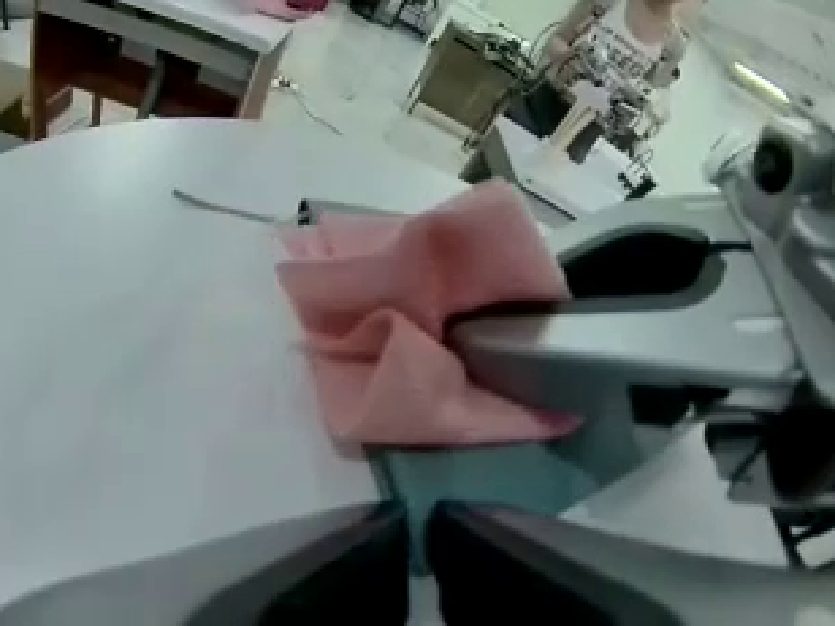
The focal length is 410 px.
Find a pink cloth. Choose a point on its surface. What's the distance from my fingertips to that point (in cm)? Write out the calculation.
Where the fingertips would meet: pixel (441, 484), depth: about 11.0 cm
Pink cloth: pixel (378, 288), depth: about 12.9 cm
Ahead = object depth - fingertip depth = 12.9 - 11.0 = 1.9 cm
Right of the fingertips: about -1.9 cm
Down from the fingertips: about -5.6 cm
Straight-line distance = sqrt(ahead^2 + right^2 + down^2) = sqrt(1.9^2 + (-1.9)^2 + (-5.6)^2) = 6.2 cm
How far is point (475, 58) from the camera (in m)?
2.82
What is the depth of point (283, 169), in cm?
20.2
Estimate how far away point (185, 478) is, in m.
0.10
